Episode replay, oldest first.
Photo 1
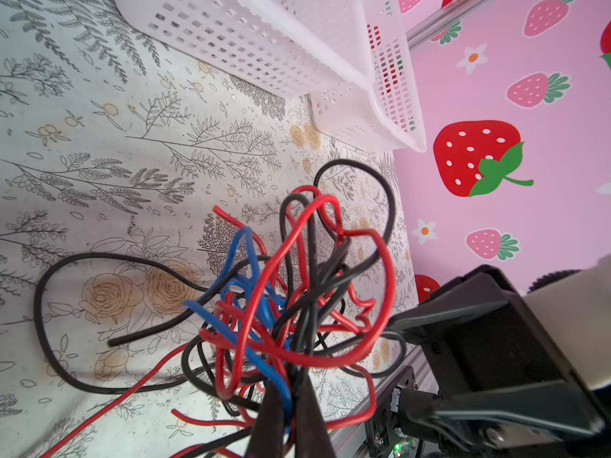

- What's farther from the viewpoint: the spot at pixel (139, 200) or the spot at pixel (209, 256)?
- The spot at pixel (209, 256)
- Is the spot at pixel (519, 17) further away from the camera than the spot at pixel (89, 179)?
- Yes
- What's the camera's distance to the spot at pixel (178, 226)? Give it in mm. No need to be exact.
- 200mm
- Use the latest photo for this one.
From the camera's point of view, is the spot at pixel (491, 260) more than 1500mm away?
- No
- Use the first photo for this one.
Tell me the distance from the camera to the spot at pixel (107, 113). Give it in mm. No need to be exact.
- 176mm
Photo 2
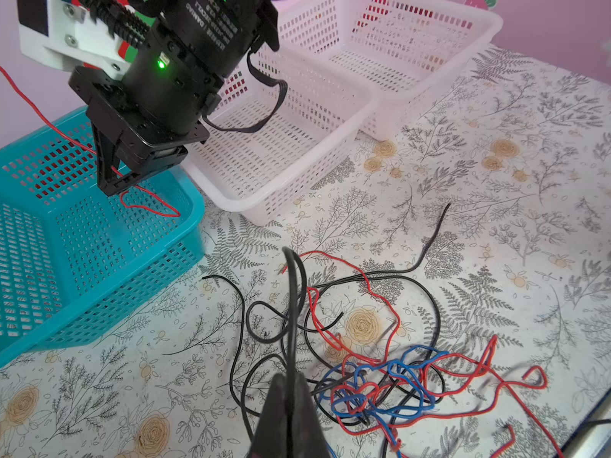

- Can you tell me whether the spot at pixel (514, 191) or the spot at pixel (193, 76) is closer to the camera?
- The spot at pixel (193, 76)
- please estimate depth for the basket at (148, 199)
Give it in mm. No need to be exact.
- 439mm
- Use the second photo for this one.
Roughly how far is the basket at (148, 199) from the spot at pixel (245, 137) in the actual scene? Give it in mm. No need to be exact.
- 205mm
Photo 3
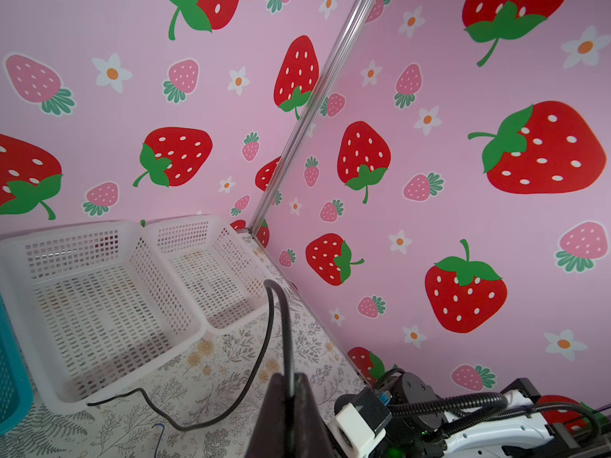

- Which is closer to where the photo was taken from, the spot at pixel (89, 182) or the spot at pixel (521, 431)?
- The spot at pixel (521, 431)
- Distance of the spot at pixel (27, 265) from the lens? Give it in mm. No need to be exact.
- 479mm
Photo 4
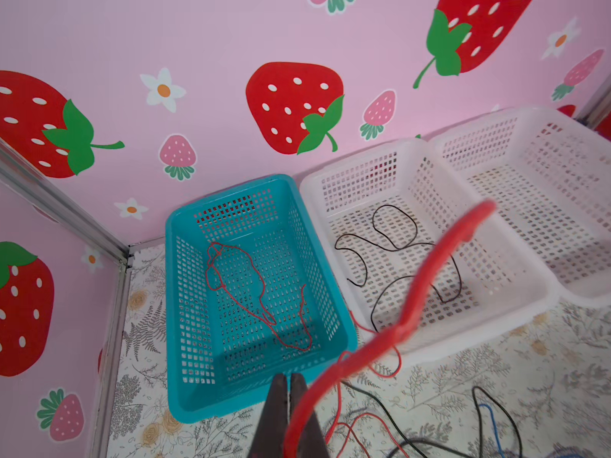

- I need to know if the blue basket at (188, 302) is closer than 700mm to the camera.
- Yes
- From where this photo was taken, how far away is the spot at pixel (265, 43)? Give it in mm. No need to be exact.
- 397mm
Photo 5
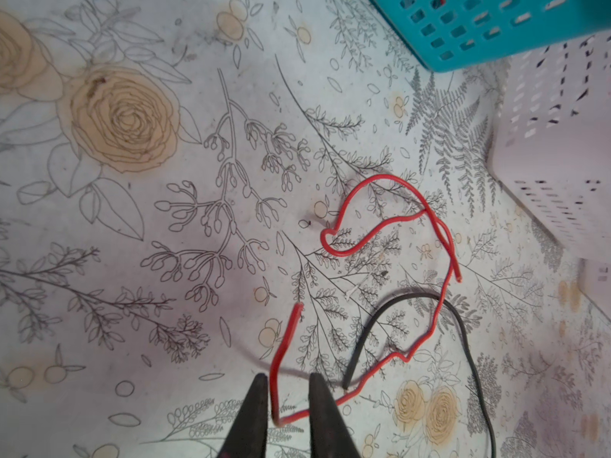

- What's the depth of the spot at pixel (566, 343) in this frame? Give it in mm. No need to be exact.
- 325mm
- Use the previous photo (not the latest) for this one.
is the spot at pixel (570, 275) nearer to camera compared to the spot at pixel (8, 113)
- No
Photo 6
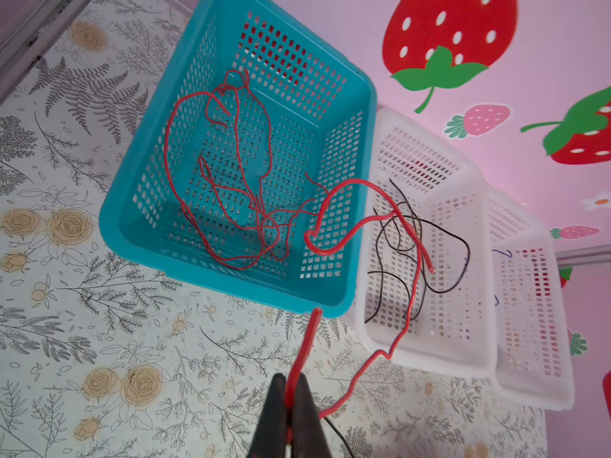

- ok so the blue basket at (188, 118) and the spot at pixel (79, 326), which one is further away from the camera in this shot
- The blue basket at (188, 118)
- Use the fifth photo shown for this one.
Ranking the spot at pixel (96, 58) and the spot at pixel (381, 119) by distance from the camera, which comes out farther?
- The spot at pixel (381, 119)
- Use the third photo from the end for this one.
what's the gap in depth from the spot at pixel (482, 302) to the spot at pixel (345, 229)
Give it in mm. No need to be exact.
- 108mm
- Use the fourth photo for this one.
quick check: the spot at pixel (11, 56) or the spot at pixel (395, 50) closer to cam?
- The spot at pixel (11, 56)
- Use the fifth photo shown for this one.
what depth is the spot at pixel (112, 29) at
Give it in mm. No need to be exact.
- 99mm
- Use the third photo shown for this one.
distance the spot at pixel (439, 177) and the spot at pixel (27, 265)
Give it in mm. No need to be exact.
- 933mm
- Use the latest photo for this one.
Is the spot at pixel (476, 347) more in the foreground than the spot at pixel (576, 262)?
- Yes
